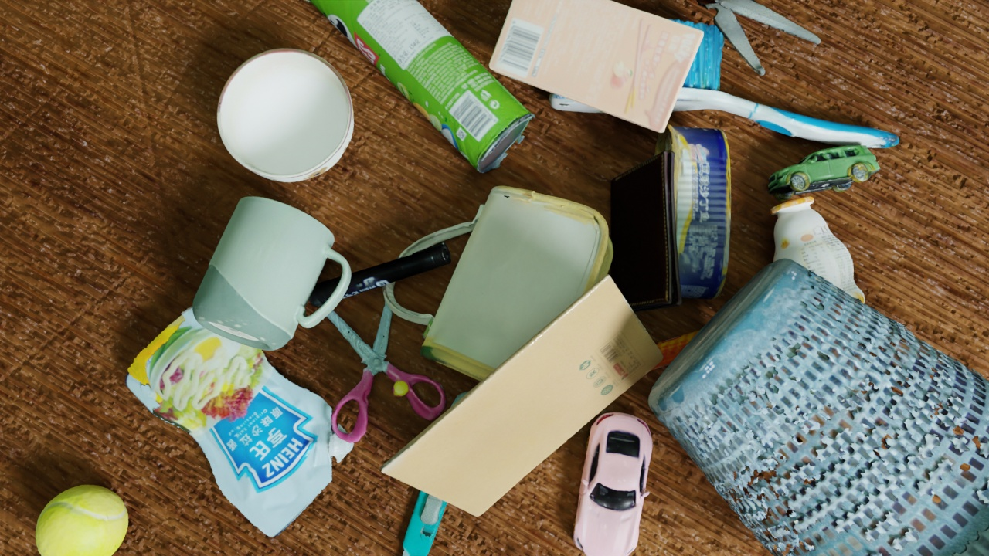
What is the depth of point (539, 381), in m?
0.537
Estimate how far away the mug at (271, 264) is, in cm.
58.1
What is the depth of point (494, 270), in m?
0.575
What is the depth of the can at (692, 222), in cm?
59.9
